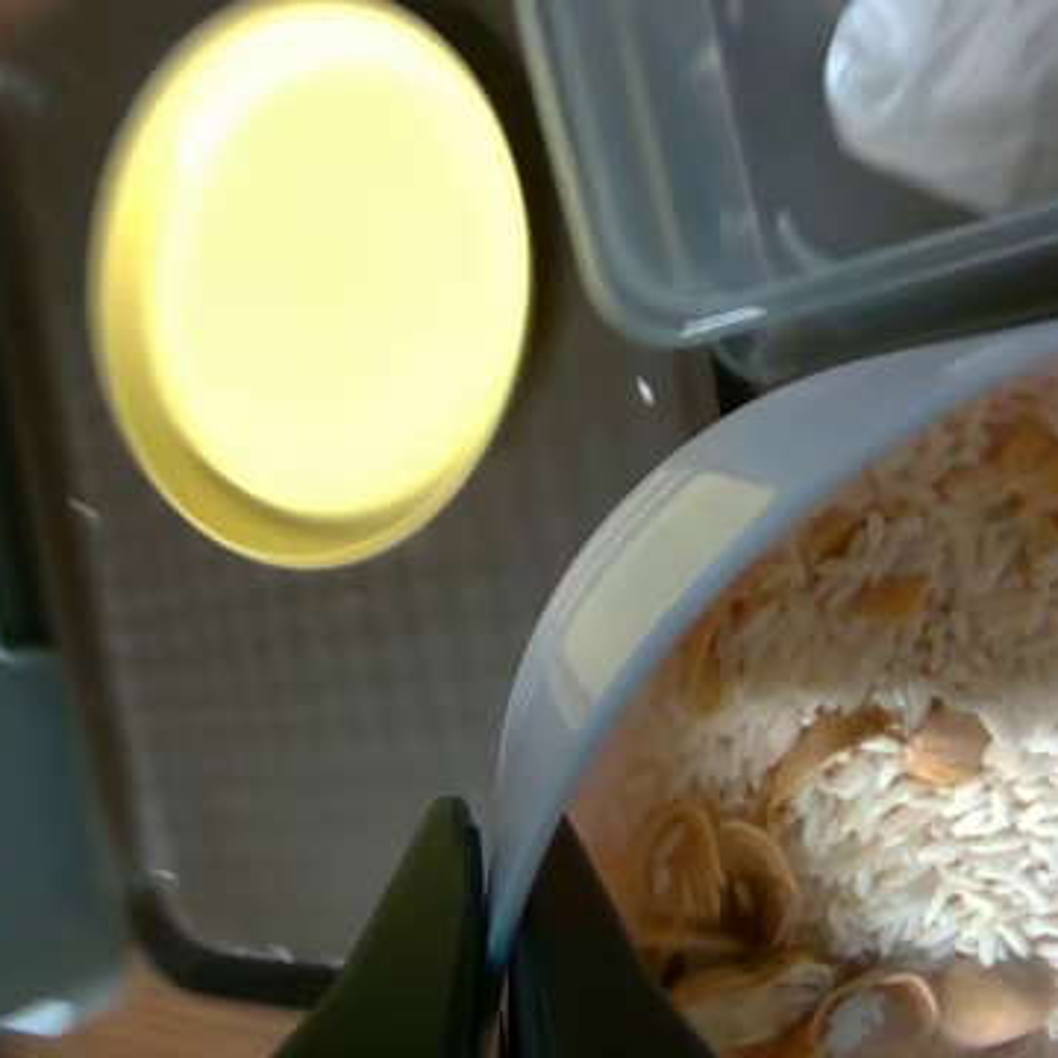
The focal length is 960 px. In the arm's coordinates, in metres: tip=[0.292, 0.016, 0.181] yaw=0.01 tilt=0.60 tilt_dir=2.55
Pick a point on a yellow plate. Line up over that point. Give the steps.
Yellow plate: pixel (312, 236)
Spot straight below the gripper: (821, 592)
Error right in the image: about -0.170 m
Error up in the image: about 0.109 m
Image right, in the arm's axes = (cos(yaw), sin(yaw)) = (cos(0.01), sin(0.01)) = (1.000, 0.010)
Image up, in the arm's axes = (-sin(yaw), cos(yaw)) = (-0.010, 1.000)
Move = error right * image right + error up * image up = -0.170 * (1.000, 0.010) + 0.109 * (-0.010, 1.000) = (-0.171, 0.107) m
Goal = tip + move = (0.292, 0.016) + (-0.171, 0.107) = (0.121, 0.123) m
Distance to move = sqrt((-0.171)^2 + 0.107^2) = 0.202 m
Lined up before moving (within 0.02 m)? 0.202 >= 0.02, so no
